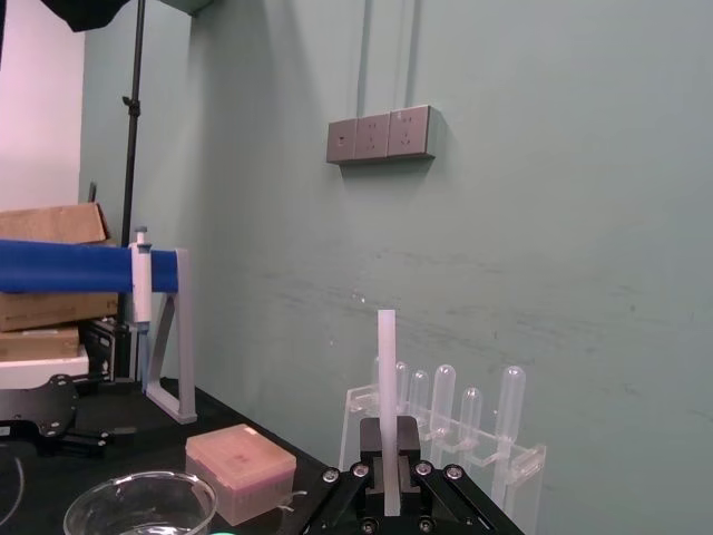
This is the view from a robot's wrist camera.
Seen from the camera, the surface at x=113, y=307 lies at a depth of 1.86 m.
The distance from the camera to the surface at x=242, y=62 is 1.29 m.
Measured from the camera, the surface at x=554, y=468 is 0.66 m away.
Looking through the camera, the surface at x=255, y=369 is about 1.21 m away.
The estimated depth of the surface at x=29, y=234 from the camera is 1.59 m.
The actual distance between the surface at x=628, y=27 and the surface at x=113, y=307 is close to 1.96 m.
